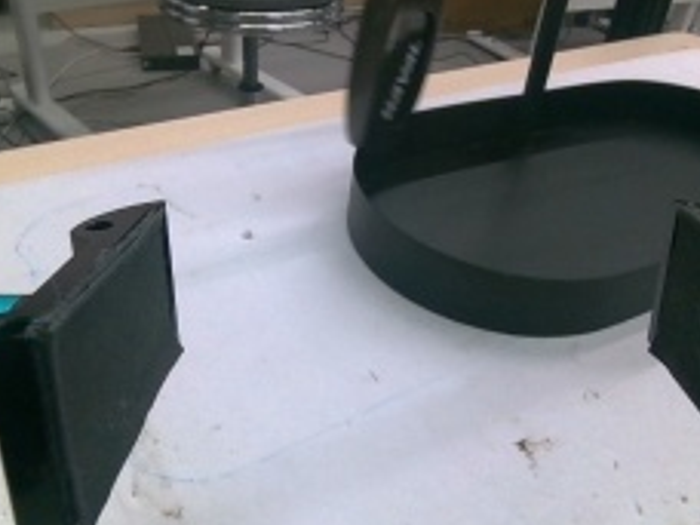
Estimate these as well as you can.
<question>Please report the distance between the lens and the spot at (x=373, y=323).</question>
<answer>0.269 meters</answer>
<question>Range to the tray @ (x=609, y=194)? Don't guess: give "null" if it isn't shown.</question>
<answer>0.374 meters</answer>
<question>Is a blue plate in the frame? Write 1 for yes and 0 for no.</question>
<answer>0</answer>
